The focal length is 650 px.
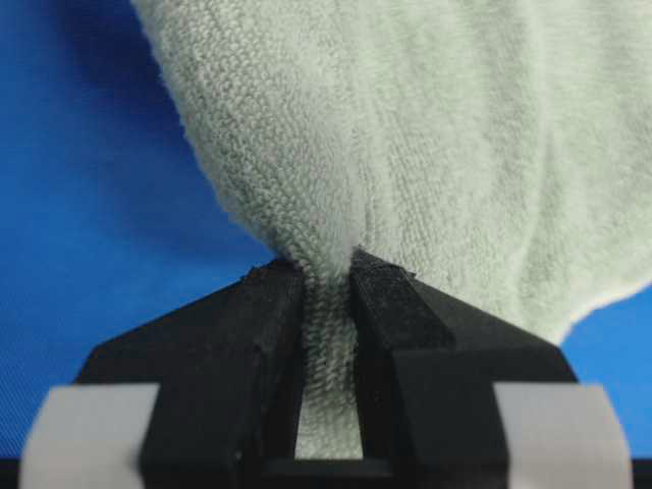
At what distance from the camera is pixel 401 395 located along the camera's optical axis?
78 millimetres

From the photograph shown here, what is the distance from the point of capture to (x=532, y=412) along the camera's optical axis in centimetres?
7.3

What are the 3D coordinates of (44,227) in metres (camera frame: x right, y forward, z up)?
(-0.075, 0.180, 0.003)

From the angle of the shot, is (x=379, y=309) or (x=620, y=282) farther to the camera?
(x=620, y=282)

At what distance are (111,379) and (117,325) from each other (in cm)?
11.5

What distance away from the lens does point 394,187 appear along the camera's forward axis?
0.566 feet

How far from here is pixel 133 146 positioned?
7.10 inches

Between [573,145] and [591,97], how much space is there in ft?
0.056

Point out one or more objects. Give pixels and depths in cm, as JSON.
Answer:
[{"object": "bath towel", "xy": [428, 153], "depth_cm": 18.1}]

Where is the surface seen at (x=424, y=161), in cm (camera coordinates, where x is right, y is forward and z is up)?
(3.0, 17.9, 2.2)

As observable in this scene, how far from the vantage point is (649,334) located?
23.6 cm

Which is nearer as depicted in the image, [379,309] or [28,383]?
[379,309]

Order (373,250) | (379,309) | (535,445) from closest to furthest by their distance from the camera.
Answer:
(535,445)
(379,309)
(373,250)

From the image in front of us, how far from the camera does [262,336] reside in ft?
0.306

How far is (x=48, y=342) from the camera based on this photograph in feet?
0.614

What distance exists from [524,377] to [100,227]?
0.137 metres

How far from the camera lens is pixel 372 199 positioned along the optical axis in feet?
0.538

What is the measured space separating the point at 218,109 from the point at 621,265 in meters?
0.151
